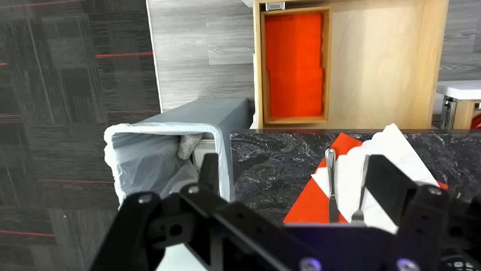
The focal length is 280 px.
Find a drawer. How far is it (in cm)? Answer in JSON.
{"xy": [376, 79], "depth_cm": 66.6}
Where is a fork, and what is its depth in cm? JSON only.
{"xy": [358, 215], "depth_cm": 60.8}
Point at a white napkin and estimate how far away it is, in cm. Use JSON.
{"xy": [388, 144], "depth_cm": 55.4}
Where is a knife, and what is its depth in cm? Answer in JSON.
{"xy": [329, 151], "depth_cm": 57.9}
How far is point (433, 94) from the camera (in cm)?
58.1
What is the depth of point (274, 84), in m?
0.70
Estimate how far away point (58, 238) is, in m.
1.99
